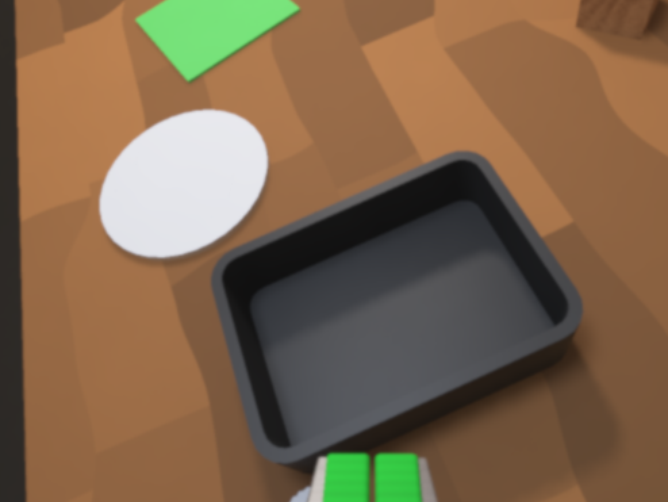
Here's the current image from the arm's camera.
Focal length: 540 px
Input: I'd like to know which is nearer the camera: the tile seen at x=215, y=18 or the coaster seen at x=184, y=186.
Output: Looks like the coaster.
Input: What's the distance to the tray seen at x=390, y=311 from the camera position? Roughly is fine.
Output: About 234 mm from the camera.
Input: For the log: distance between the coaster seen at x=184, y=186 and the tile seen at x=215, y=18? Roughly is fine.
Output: approx 137 mm
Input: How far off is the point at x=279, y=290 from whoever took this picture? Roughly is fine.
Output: 252 mm.
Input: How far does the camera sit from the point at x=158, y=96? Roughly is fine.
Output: Roughly 339 mm.
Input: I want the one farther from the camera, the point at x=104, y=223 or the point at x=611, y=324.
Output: Farther: the point at x=104, y=223
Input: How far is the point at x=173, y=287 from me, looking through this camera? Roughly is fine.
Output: Maybe 270 mm.
